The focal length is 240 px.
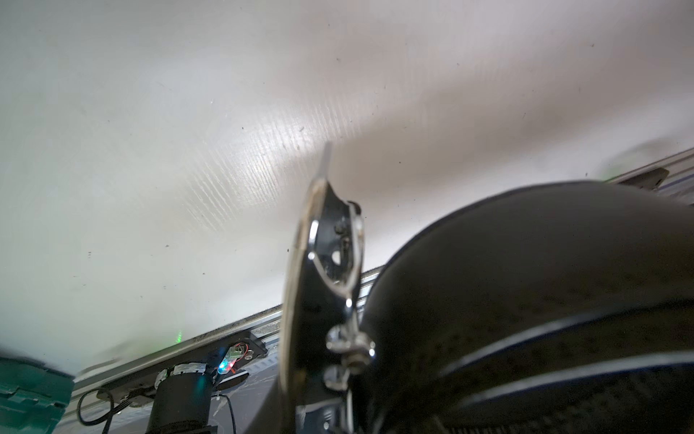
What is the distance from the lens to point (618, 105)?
23.8 cm

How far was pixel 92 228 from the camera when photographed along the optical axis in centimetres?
18.1

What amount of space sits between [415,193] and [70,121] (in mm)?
253

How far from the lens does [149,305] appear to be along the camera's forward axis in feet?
0.813

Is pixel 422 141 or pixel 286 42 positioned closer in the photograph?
pixel 286 42

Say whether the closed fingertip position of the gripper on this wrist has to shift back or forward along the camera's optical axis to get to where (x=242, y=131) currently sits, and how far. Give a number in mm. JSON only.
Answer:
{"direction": "forward", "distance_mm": 71}

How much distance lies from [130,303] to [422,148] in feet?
1.026

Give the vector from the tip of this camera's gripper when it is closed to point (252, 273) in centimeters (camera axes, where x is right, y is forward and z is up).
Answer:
(-9.9, 16.2, -0.7)

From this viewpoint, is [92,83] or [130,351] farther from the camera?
[130,351]

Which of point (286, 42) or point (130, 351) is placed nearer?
point (286, 42)

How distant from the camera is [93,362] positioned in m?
0.282

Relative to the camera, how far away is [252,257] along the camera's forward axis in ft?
0.793

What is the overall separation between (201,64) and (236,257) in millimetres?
157

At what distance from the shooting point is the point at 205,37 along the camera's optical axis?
13.2 cm

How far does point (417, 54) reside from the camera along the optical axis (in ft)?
0.538

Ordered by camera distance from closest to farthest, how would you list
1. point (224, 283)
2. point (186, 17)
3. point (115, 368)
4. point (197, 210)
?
1. point (186, 17)
2. point (197, 210)
3. point (224, 283)
4. point (115, 368)

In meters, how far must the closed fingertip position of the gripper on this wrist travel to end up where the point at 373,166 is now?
0.149

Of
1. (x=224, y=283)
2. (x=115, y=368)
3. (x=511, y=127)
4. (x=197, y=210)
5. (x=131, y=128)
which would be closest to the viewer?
(x=131, y=128)

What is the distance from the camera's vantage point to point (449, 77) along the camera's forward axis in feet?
0.588

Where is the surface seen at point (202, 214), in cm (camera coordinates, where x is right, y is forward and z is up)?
(-11.7, 19.8, 0.1)

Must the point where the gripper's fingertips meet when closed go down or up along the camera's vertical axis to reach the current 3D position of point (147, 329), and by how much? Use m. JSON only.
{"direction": "down", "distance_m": 0.069}

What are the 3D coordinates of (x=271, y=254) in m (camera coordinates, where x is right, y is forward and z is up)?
(-0.076, 0.246, -0.037)

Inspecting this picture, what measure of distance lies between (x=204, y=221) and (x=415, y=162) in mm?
189

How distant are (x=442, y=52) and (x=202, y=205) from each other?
0.681 feet

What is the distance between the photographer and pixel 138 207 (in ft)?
0.592

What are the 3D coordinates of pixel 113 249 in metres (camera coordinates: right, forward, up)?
(-0.189, 0.196, -0.025)

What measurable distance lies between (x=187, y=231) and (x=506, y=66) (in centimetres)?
28.3
